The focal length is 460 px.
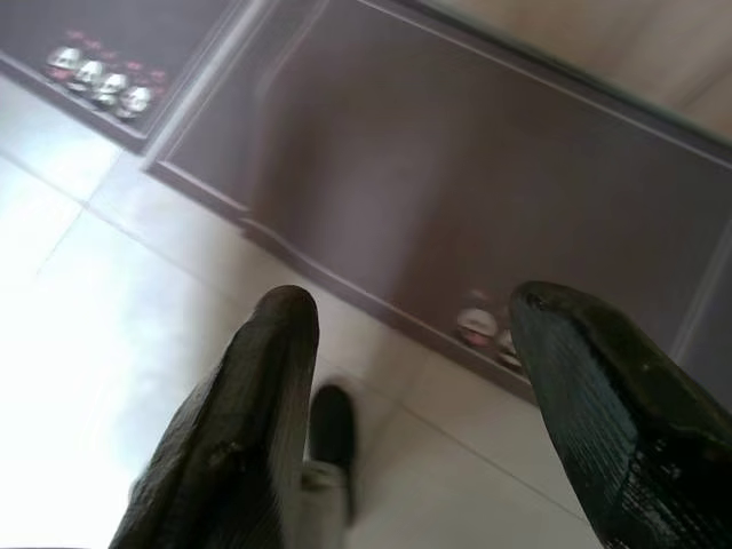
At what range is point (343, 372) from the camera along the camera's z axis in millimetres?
668

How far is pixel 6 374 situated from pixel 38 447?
0.400ft

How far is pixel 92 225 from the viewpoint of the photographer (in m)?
0.72

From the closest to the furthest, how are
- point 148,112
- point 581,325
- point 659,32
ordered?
point 581,325
point 659,32
point 148,112

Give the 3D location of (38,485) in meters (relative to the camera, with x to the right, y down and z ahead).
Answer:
(-0.469, 0.310, 0.655)

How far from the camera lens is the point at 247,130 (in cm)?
73.2

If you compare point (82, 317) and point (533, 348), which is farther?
point (82, 317)

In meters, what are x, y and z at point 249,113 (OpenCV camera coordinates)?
(-0.186, -0.251, 0.737)

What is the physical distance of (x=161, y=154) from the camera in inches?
28.92

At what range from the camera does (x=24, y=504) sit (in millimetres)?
650

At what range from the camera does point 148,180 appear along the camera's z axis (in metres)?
0.73

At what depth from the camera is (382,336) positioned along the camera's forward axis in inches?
26.52

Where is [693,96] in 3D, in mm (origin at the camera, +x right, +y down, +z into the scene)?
(430, -226, 594)

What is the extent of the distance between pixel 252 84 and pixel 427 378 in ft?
1.77

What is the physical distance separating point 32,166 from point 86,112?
0.12 metres

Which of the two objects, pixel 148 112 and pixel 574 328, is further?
pixel 148 112

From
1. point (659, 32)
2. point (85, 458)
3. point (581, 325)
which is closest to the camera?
point (581, 325)

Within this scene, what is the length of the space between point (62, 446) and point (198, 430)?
77.3 cm

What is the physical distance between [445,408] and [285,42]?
0.63 meters

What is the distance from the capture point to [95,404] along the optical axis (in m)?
0.67

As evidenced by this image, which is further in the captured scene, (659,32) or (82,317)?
(82,317)

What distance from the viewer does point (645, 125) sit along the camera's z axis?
685mm

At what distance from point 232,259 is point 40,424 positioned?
369 mm
